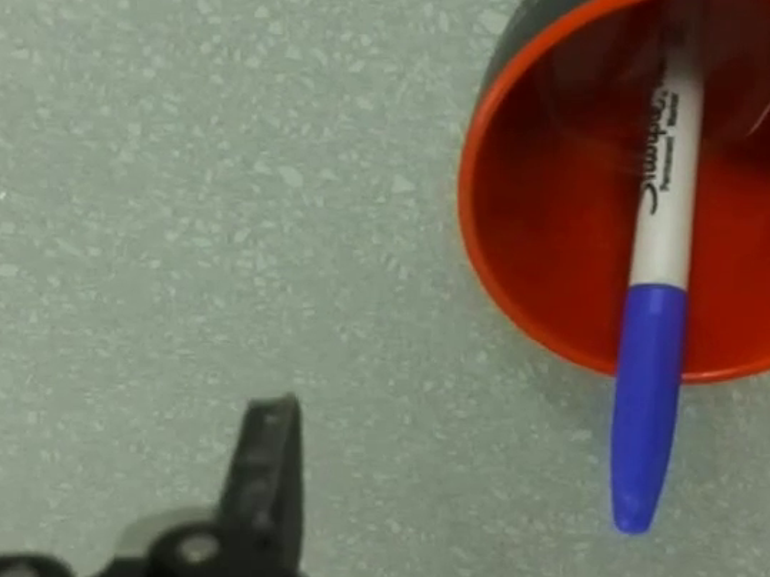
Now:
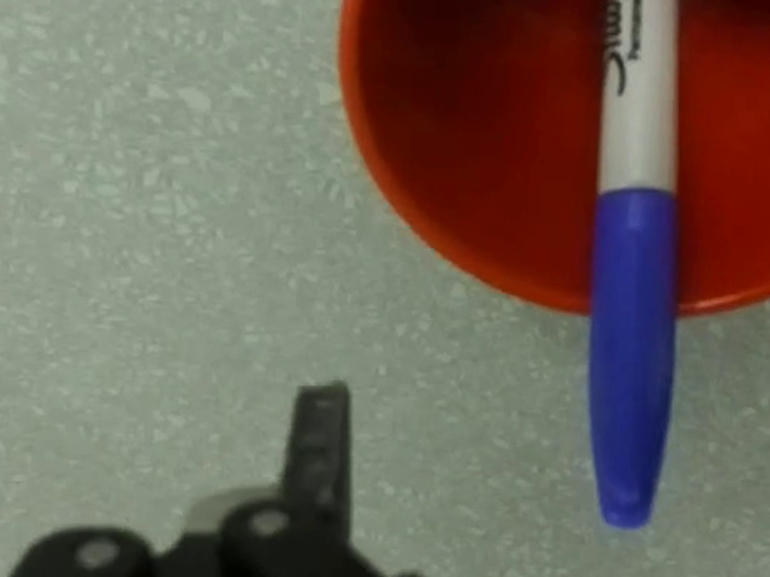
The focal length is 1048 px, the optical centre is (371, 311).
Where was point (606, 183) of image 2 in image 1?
[635, 278]
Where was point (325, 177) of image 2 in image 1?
[386, 251]
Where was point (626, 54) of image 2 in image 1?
[658, 186]
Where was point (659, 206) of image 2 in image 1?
[675, 298]
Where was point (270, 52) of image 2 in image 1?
[360, 146]
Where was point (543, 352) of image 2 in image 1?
[545, 417]
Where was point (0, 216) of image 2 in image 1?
[105, 254]
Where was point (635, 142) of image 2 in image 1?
[660, 249]
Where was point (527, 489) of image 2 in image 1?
[515, 537]
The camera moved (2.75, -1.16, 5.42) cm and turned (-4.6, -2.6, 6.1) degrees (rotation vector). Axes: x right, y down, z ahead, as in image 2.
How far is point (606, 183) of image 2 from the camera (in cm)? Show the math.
Same point in image 1: (635, 278)
Lens distortion: small
With the camera's turn undone = (635, 278) rotated by (4.6, 2.6, -6.1) degrees = (678, 162)
Parallax in x = 678 - 606 = 72 px
Pixels from centre = 678 - 371 = 307 px
Depth = (focal length * move right - pixels from centre * move ahead) / parallax = (1048 * 2.75 - 307 * 5.42) / 72 = (2882 - 1663.94) / 72 = 1218.06 / 72 = 16.9 cm
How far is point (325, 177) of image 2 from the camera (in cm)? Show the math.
Same point in image 1: (386, 251)
Lens distortion: small
With the camera's turn undone = (386, 251) rotated by (4.6, 2.6, -6.1) degrees = (423, 162)
Parallax in x = 423 - 325 = 98 px
Pixels from centre = 423 - 371 = 52 px
Depth = (focal length * move right - pixels from centre * move ahead) / parallax = (1048 * 2.75 - 52 * 5.42) / 98 = (2882 - 281.84) / 98 = 2600.16 / 98 = 26.5 cm
